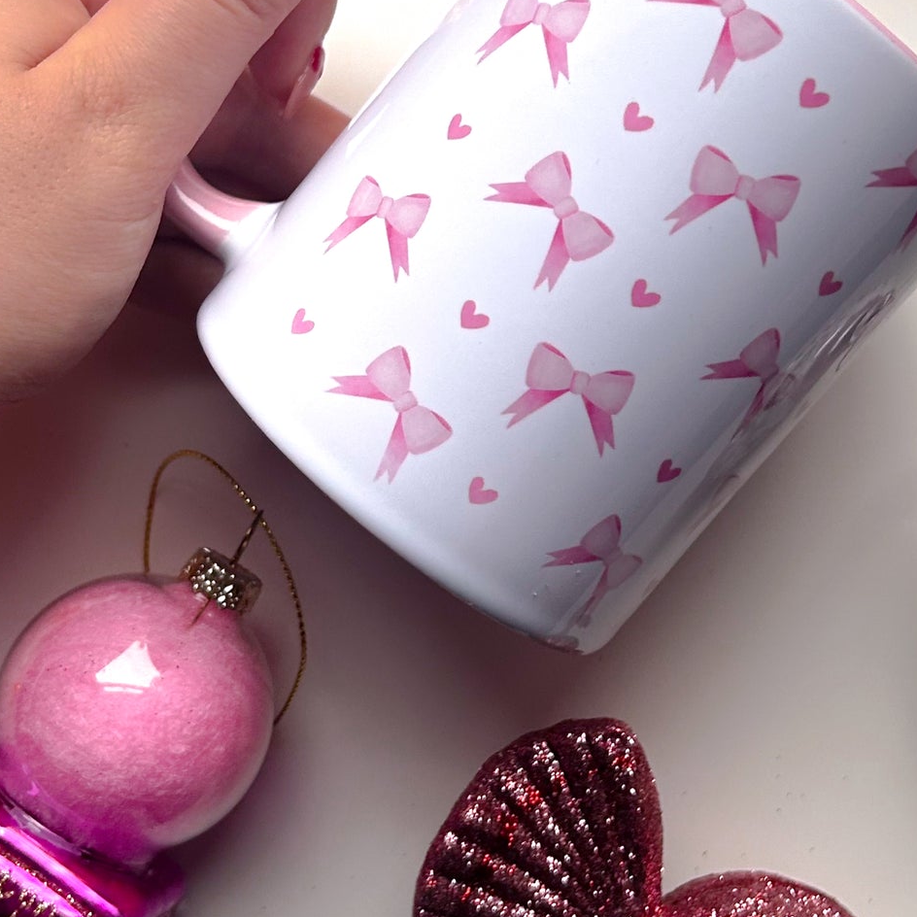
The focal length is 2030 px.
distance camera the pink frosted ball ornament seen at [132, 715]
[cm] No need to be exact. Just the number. 32
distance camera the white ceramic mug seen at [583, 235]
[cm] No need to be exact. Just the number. 28
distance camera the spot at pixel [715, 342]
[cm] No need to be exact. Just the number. 28
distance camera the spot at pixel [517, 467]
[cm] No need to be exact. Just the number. 29
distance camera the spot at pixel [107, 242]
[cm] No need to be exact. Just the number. 31
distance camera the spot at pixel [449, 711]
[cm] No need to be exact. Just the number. 35
